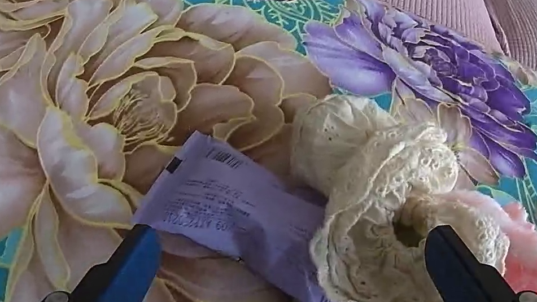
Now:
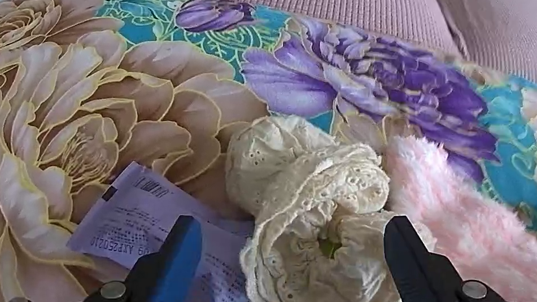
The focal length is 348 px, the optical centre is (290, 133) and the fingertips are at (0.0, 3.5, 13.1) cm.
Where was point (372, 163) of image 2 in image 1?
[442, 143]
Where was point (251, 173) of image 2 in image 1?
[324, 148]
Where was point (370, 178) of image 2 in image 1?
[442, 158]
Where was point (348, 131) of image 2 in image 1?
[406, 114]
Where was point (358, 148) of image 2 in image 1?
[428, 127]
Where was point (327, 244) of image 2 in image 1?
[402, 229]
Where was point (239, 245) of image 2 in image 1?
[311, 232]
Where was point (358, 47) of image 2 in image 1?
[414, 32]
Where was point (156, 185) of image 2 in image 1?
[228, 156]
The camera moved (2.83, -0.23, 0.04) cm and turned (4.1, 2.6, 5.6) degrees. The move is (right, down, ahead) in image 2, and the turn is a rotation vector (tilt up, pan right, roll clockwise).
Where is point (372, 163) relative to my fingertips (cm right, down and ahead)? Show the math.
Match in image 1: (442, 143)
Lens distortion: too large to triangulate
Estimated depth ≈ 14.3 cm
Right of the camera = (x - centre x) · depth / focal length = (372 - 290) · 14.3 / 348 = 3.4 cm
Down from the camera = (y - centre y) · depth / focal length = (163 - 133) · 14.3 / 348 = 1.2 cm
From the fingertips = (right, down, depth) - fingertips = (3.4, 1.2, 14.3) - (0.0, 3.5, 13.1) = (3.4, -2.3, 1.2) cm
Would closing now pinch that exact spot? no
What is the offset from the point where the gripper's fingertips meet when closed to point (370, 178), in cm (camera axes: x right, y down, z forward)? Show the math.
Match in image 1: (442, 158)
Lens distortion: too large to triangulate
Estimated depth ≈ 13.9 cm
Right of the camera = (x - centre x) · depth / focal length = (370 - 290) · 13.9 / 348 = 3.2 cm
Down from the camera = (y - centre y) · depth / focal length = (178 - 133) · 13.9 / 348 = 1.8 cm
From the fingertips = (right, down, depth) - fingertips = (3.2, 1.8, 13.9) - (0.0, 3.5, 13.1) = (3.2, -1.7, 0.8) cm
Would closing now pinch that exact spot? maybe
